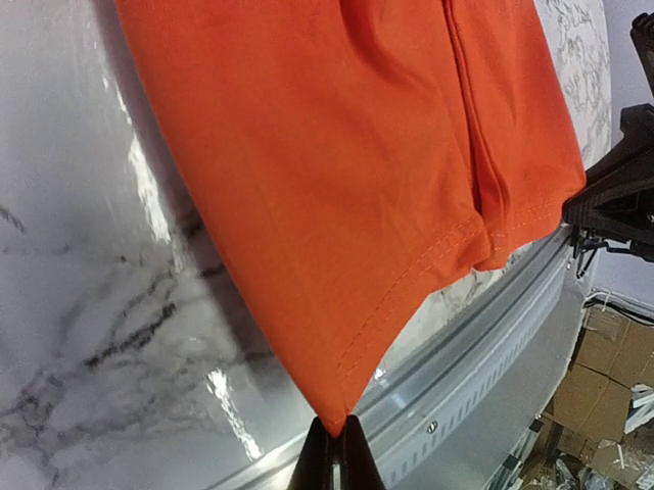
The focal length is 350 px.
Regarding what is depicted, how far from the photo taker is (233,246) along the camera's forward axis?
77mm

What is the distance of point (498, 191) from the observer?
141mm

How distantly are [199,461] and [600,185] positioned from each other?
23.5cm

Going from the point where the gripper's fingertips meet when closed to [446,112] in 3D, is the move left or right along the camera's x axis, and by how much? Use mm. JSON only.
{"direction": "right", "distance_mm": 43}

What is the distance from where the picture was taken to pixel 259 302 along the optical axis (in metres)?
0.081

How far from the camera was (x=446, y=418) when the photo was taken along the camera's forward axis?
22.2 centimetres

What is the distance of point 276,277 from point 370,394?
0.317 ft

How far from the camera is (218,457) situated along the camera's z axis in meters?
0.106

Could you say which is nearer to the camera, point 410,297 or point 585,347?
point 410,297

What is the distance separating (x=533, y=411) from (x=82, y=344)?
0.680 metres

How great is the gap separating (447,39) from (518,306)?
0.218 meters

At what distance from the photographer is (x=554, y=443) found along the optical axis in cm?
196.5

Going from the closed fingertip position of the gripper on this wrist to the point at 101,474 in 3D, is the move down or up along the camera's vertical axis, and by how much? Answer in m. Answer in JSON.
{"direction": "down", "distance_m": 0.019}

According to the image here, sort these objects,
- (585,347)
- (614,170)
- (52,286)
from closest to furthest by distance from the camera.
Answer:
(52,286)
(614,170)
(585,347)

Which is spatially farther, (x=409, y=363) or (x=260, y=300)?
(x=409, y=363)

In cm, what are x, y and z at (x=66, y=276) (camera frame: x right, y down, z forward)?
(-6.3, 0.6, 6.5)

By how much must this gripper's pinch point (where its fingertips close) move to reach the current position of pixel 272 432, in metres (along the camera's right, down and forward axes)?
(-0.024, 0.016, 0.026)

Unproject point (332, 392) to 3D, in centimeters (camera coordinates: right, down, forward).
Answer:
(0.0, 4.0, 9.3)

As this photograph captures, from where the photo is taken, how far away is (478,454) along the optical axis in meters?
0.337

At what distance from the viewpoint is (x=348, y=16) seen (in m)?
0.090

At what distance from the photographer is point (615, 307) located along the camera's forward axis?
0.552m

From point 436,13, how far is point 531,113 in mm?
83

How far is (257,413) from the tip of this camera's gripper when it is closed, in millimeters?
34

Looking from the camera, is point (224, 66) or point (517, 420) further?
point (517, 420)

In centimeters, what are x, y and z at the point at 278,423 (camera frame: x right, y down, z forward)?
(-2.1, 6.5, 11.9)

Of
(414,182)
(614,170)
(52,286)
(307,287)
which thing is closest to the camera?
(52,286)

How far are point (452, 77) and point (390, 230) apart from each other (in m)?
0.072
